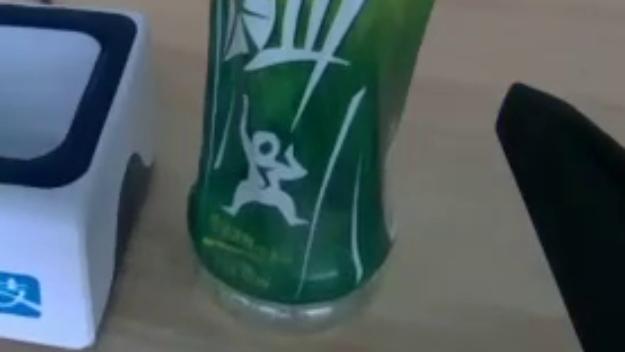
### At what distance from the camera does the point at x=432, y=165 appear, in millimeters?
329 mm.

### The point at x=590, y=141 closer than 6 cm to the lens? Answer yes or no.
No.

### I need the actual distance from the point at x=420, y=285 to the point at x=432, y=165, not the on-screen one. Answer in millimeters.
69 mm.

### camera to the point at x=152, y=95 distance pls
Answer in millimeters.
280 mm.

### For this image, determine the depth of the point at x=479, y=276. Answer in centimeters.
28 cm.

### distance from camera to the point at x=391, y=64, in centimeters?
19 cm.

